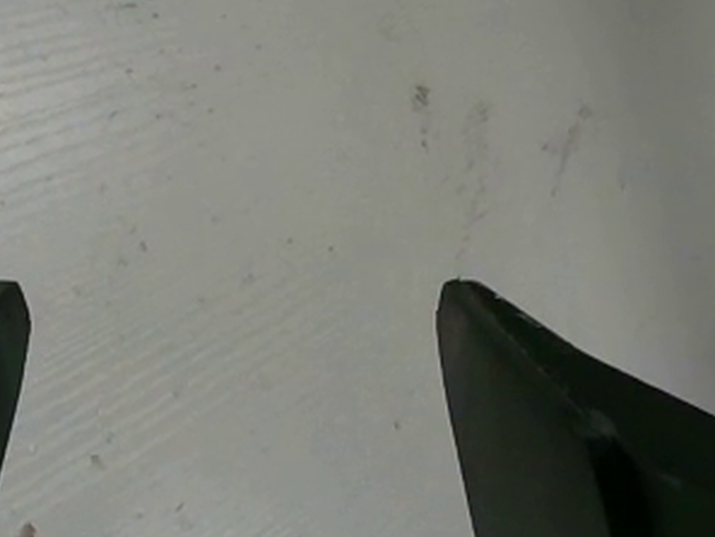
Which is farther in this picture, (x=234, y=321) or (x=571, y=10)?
(x=571, y=10)

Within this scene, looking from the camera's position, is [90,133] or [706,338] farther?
[706,338]

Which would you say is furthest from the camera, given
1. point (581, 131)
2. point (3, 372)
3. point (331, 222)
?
point (581, 131)

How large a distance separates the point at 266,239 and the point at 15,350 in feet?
0.471

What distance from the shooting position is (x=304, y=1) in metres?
0.309

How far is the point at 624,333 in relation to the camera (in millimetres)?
398

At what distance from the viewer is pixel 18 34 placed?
238 millimetres

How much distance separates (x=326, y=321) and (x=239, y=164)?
0.182 feet

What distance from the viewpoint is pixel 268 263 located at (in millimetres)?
282

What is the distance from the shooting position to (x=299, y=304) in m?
0.288

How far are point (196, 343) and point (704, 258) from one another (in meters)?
0.278

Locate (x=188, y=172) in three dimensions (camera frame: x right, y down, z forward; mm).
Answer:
(-49, -28, 268)

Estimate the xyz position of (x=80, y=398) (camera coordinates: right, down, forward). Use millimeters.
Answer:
(-71, 33, 236)

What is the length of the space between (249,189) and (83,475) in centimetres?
9.7

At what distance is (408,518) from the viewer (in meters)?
0.303

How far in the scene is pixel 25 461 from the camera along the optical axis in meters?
0.224

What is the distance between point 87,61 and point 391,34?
0.123 metres

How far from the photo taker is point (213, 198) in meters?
0.272

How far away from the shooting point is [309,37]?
0.308 m

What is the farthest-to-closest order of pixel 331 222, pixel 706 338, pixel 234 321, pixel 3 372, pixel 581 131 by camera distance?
pixel 706 338
pixel 581 131
pixel 331 222
pixel 234 321
pixel 3 372

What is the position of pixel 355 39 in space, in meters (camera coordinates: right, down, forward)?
(-0.001, -0.079, 0.322)

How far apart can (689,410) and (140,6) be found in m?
0.214

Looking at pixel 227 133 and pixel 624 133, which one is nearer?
pixel 227 133
